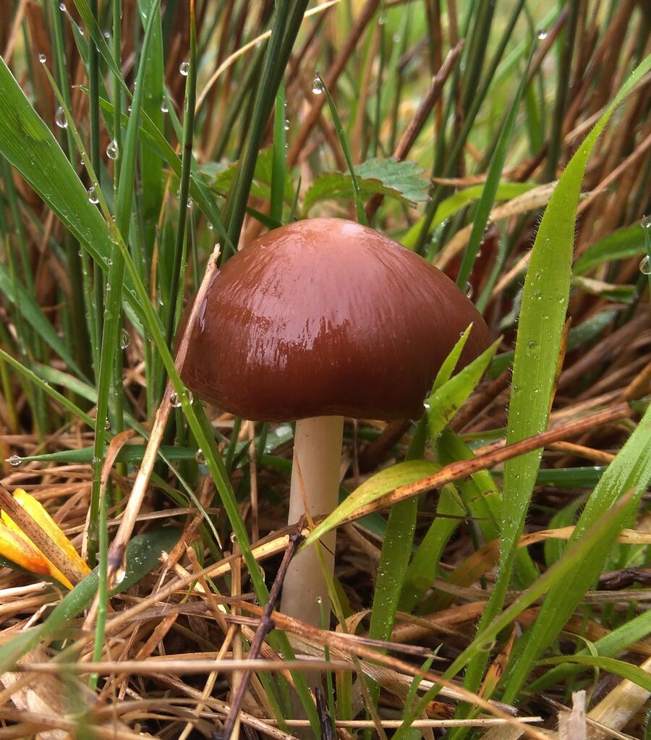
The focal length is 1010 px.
In reality, the white mushroom stem seen at (320, 502) is five millimetres wide.
In reality, the mushroom seen at (324, 354) is thirty-three millimetres wide.
From where the picture was taken, the blade of grass with dew seen at (115, 293) is about one hundred twenty-five millimetres away.
The green grass blade seen at (492, 184) is at a depth of one hundred fifty-seven millimetres.
In this image, the depth of the green leaf seen at (373, 492) is roughly one hundred twenty millimetres.
The direct distance between the green grass blade seen at (492, 184) and the white mushroom stem seen at (320, 502) works out to fifty-six millimetres.
Between the mushroom seen at (324, 354) and the white mushroom stem seen at (320, 502), the greater distance from the camera belongs to the white mushroom stem.
